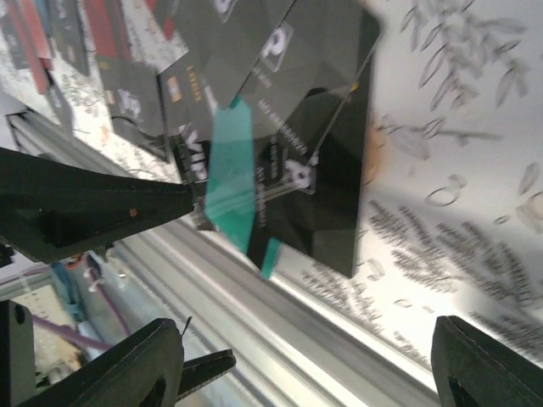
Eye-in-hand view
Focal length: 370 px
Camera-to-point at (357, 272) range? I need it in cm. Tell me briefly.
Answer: Roughly 12.7 centimeters from the viewpoint.
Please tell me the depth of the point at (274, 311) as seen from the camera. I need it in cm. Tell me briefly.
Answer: Roughly 18.0 centimeters.
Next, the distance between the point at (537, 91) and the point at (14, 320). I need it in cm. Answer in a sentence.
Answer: That's roughly 18.1 centimeters.
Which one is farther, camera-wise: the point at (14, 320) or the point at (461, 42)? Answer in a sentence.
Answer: I'd go with the point at (14, 320).
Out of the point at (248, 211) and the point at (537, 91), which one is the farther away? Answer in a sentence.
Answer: The point at (248, 211) is farther.
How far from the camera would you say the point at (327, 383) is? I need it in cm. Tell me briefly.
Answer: About 16.3 centimeters from the camera.
